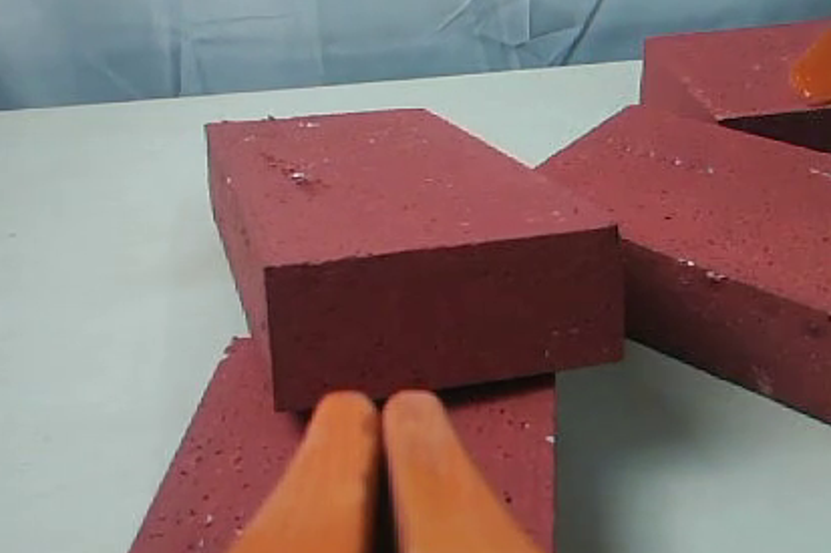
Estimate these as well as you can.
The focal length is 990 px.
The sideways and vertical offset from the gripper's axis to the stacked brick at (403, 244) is 8 millimetres right and 37 millimetres down.
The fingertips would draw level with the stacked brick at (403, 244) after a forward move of 160 millimetres.
